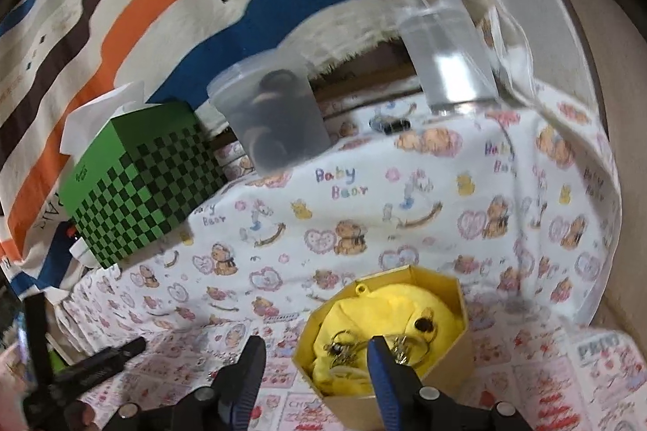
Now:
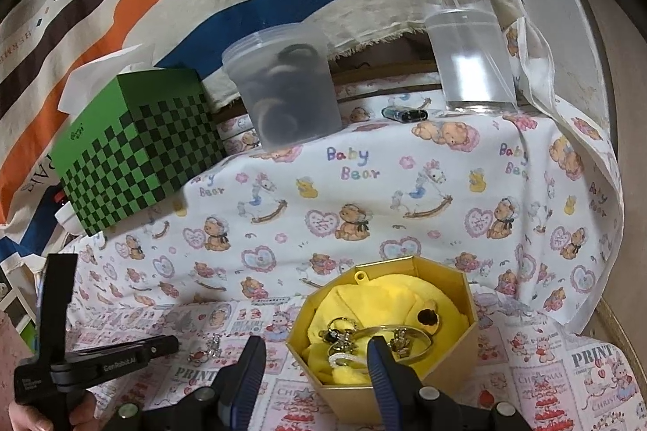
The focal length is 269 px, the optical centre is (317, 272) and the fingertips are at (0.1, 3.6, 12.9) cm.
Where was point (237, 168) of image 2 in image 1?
[234, 197]
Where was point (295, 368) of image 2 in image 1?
[305, 380]
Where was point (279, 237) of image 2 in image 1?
[282, 258]
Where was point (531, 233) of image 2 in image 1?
[526, 228]
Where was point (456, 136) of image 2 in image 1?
[439, 142]
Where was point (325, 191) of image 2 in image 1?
[319, 211]
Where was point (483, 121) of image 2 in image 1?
[464, 123]
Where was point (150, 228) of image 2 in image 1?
[161, 258]
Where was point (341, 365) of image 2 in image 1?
[343, 376]
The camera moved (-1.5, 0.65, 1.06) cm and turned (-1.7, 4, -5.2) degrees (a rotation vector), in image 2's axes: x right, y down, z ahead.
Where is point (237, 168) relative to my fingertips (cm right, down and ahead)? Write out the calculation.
In image 1: (234, 197)
Lens distortion: too large to triangulate
Depth ~ 20.5 cm
Right of the camera ~ -6.6 cm
Down from the camera ~ -8.7 cm
Offset = (right, down, depth) - fingertips = (-6.6, -8.7, 20.5) - (0.1, 3.6, 12.9) = (-6.7, -12.3, 7.6) cm
Would closing now pinch that exact spot? no
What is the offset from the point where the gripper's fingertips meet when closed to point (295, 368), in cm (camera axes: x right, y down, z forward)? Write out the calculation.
In image 1: (305, 380)
Lens distortion: small
Without the rotation = (305, 380) rotated by (1.7, -4, 5.2) degrees = (277, 369)
Parallax in x = 277 - 295 = -18 px
Pixels from centre = 277 - 317 = -40 px
Depth = (focal length * move right - pixels from centre * move ahead) / parallax = (269 * (-1.5) - (-40) * 1.06) / (-18) = (-403.5 - (-42.4)) / (-18) = -361.1 / (-18) = 20.1 cm
Right of the camera ~ -1.7 cm
Down from the camera ~ 7.5 cm
Offset = (right, down, depth) - fingertips = (-1.7, 7.5, 20.1) - (0.1, 3.6, 12.9) = (-1.8, 3.9, 7.2) cm
Would closing now pinch that exact spot? no
